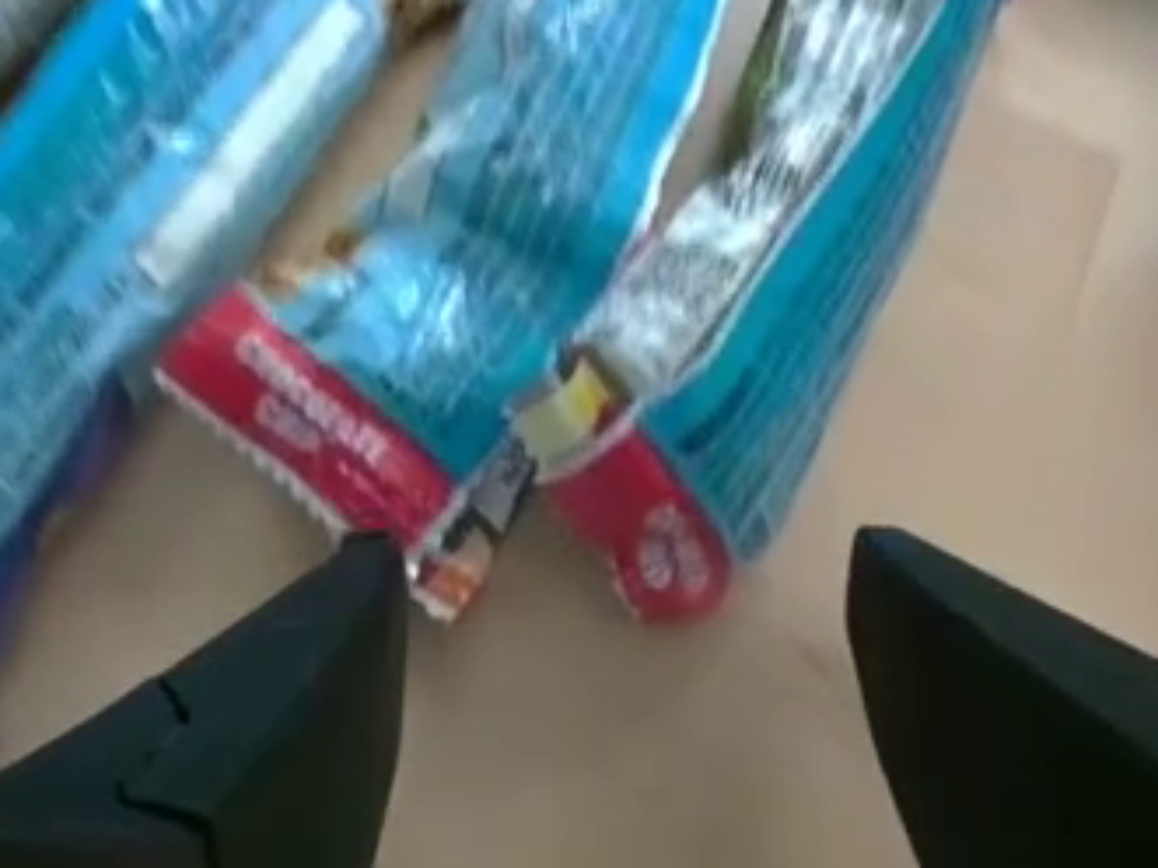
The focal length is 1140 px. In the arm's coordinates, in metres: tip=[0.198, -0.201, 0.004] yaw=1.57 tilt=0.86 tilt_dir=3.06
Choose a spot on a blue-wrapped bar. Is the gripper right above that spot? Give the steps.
Blue-wrapped bar: at (799, 194)
Where the gripper would land: (629, 637)
Offset right in the picture ≈ 0.016 m
Offset up in the picture ≈ 0.042 m
Picture right, in the arm's axes = (cos(yaw), sin(yaw)) = (cos(1.57), sin(1.57)) = (0.001, 1.000)
Picture up, in the arm's axes = (-sin(yaw), cos(yaw)) = (-1.000, 0.001)
Move = offset right × picture right + offset up × picture up = 0.016 × (0.001, 1.000) + 0.042 × (-1.000, 0.001) = (-0.042, 0.016) m
Goal = tip + move = (0.198, -0.201) + (-0.042, 0.016) = (0.156, -0.185) m
Distance to move = √((-0.042)² + 0.016²) = 0.045 m
Lined up (within 0.02 m)? 0.045 ≥ 0.02, so no
